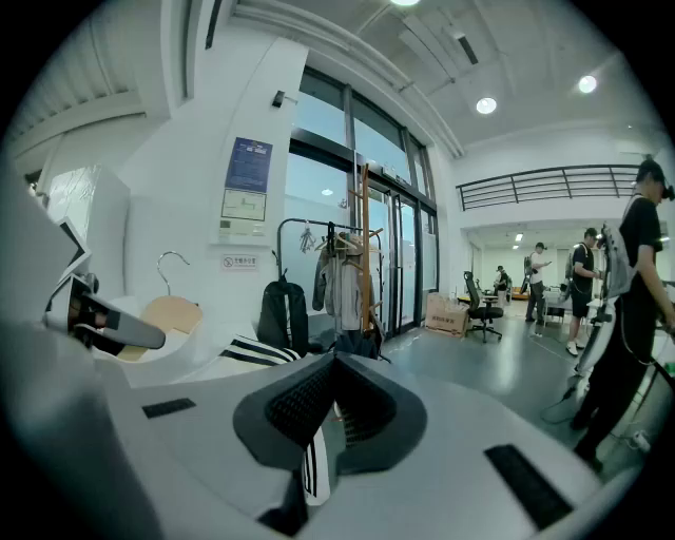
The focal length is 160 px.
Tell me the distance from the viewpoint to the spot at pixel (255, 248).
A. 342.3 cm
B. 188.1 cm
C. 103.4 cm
C. 103.4 cm

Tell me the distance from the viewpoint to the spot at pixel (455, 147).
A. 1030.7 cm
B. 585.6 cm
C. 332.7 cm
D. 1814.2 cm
C. 332.7 cm

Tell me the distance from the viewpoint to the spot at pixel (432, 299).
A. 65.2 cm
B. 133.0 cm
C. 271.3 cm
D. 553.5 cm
C. 271.3 cm

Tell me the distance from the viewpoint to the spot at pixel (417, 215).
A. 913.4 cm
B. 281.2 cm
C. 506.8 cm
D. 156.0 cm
B. 281.2 cm

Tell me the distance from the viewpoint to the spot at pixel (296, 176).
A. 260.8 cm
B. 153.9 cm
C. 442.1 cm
B. 153.9 cm

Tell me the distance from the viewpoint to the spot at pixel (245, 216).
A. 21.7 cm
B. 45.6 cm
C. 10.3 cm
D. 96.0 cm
D. 96.0 cm

